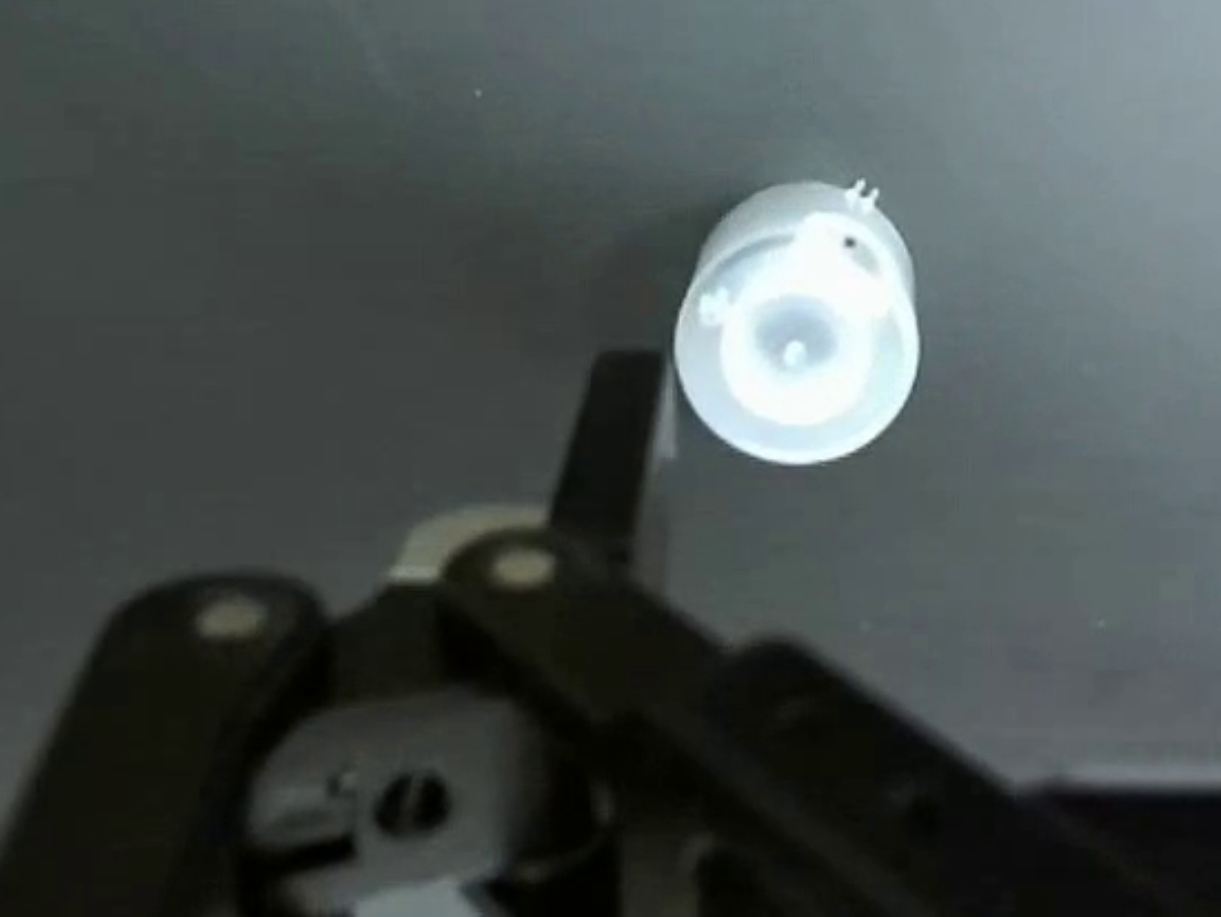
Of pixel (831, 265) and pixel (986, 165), pixel (831, 265) is higher.
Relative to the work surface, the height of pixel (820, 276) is 0.05 m.
